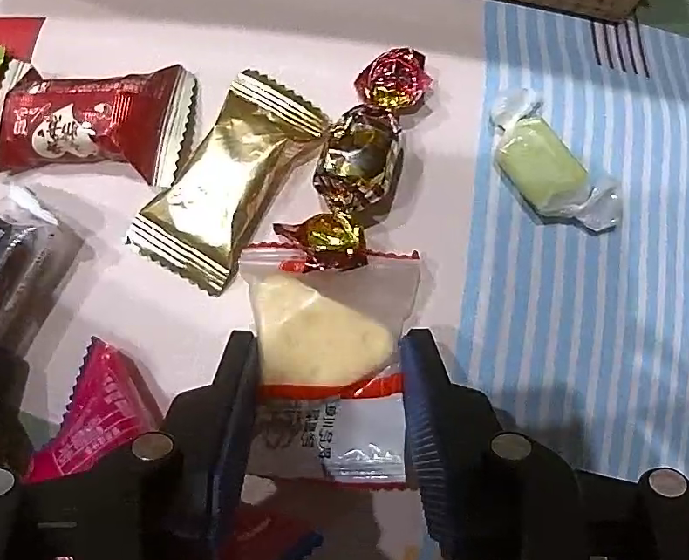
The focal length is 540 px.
point (575,117) z-depth - 14.0 cm
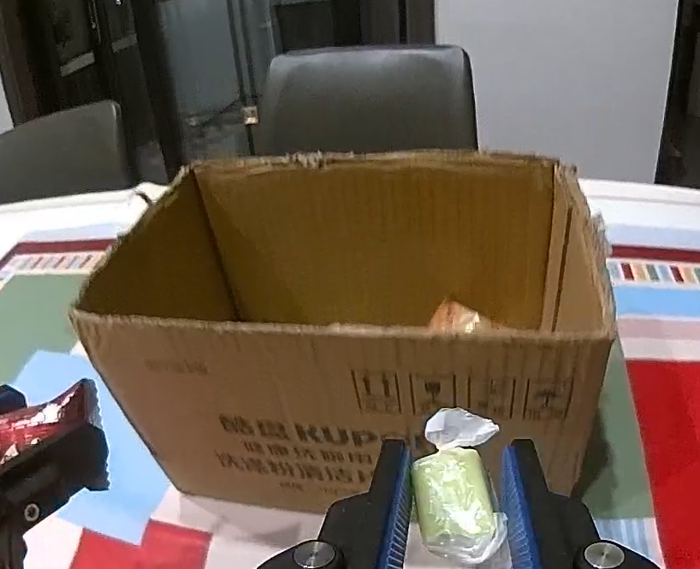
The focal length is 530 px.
point (644,145) z-depth - 117.5 cm
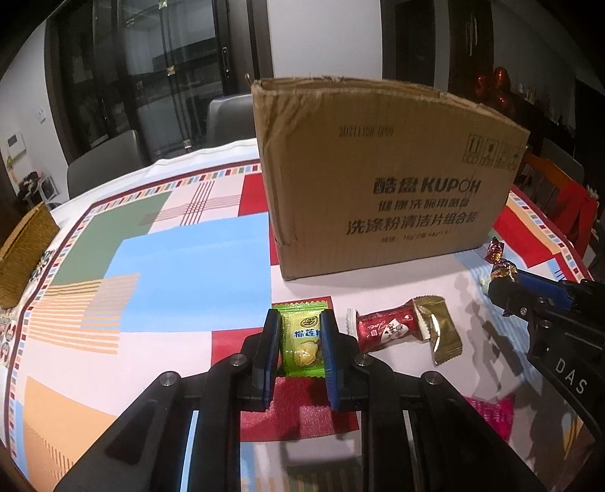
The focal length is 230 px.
point (472,344) z-depth - 13.7 cm
